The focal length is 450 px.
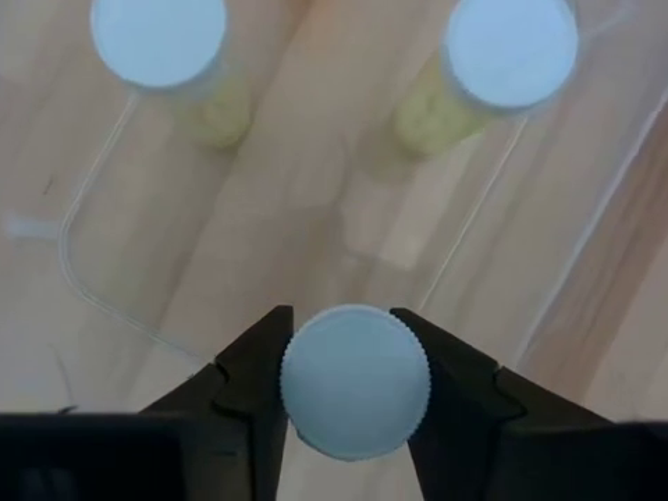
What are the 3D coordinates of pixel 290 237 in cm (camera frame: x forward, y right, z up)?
(15.5, -1.5, 0.4)

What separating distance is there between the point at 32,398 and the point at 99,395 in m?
0.023

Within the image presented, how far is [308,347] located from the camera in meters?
0.072

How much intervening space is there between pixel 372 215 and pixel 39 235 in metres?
0.115

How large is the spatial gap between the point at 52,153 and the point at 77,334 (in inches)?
2.47

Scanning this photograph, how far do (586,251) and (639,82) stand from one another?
0.205ft

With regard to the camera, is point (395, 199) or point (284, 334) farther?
point (395, 199)

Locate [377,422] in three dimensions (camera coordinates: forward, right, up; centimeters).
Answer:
(7.3, 0.7, -2.8)

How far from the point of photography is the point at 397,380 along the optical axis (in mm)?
73

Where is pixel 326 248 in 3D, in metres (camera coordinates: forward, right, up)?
(0.156, -0.003, 0.001)

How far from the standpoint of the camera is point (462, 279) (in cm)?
16.0

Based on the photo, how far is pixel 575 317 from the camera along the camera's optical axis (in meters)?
0.162

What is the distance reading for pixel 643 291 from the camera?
0.538ft

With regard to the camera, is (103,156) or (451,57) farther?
(103,156)

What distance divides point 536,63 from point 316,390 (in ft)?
0.250

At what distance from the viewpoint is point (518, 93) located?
0.304 ft

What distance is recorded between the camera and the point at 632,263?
0.164 meters

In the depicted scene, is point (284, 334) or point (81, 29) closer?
point (284, 334)

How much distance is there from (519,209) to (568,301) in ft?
0.120

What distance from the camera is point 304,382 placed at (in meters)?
0.071

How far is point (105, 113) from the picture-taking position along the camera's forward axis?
5.90 inches
